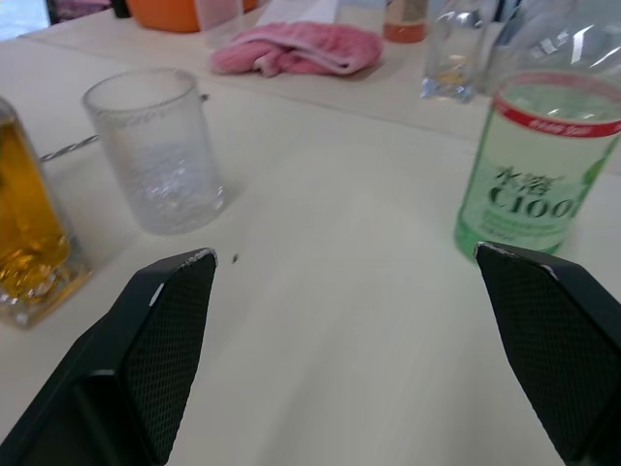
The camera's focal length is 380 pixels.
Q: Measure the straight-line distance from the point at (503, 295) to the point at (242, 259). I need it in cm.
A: Approximately 18.6 centimetres
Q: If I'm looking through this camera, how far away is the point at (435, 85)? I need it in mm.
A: Approximately 415 millimetres
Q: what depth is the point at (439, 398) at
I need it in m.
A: Approximately 0.177 metres
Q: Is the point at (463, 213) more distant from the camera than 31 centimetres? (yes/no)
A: No
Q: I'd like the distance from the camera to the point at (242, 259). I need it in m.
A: Approximately 0.252 metres
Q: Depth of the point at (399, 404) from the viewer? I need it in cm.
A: Approximately 17.8 centimetres
